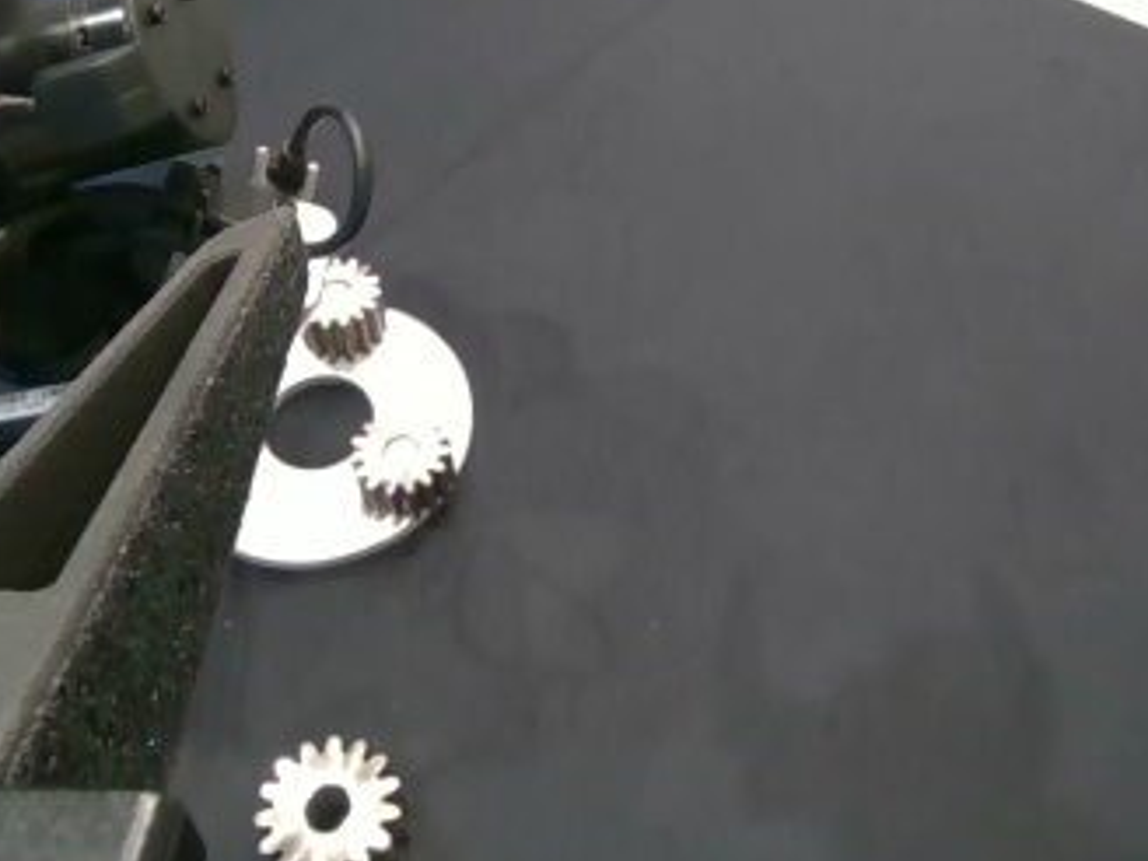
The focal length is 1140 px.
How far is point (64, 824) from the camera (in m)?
0.061
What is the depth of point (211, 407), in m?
0.096
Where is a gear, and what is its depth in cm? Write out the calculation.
Pixel: (330, 813)
Endpoints: (256, 819), (395, 803)
Size in the image = √((395 − 256)² + (819 − 803)²) = 140 px
Real size ≈ 5.0 cm
Distance from the camera = focal length × real size ÷ size in the image = 1140 × 5.0 ÷ 140 = 40.7 cm
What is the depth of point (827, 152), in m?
0.647
